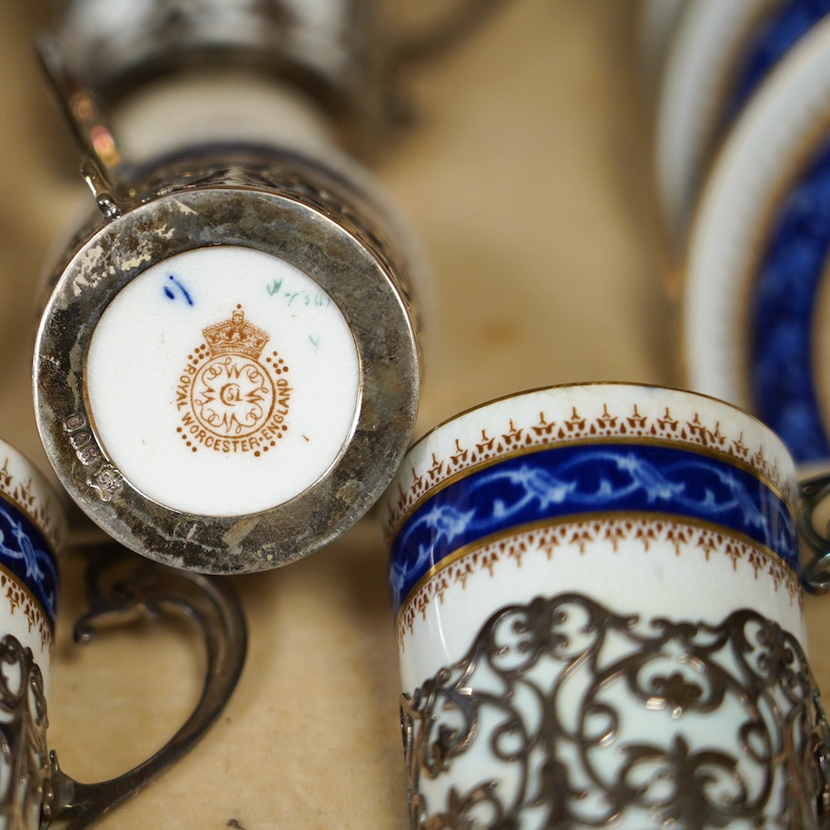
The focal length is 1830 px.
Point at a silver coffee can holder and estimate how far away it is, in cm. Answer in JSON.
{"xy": [224, 349], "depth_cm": 22.6}
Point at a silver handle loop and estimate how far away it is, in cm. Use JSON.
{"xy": [146, 603], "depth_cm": 25.2}
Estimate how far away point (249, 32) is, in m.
0.290
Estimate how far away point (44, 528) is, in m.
0.232
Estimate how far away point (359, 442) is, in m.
0.224
